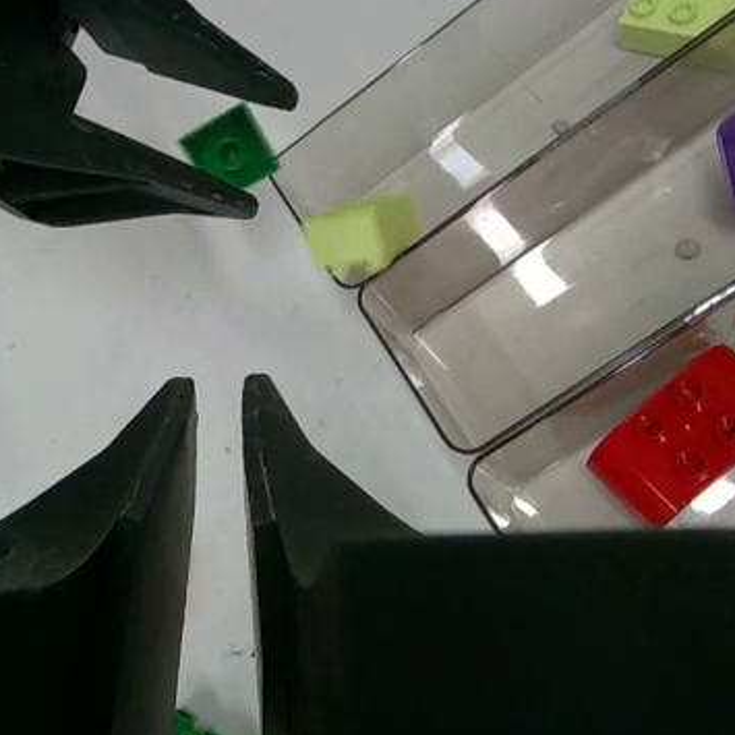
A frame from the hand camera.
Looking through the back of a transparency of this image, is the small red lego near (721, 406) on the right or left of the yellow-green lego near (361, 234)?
left

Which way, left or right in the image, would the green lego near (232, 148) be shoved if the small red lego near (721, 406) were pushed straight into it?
left

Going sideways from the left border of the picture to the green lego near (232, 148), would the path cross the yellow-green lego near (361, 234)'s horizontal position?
no

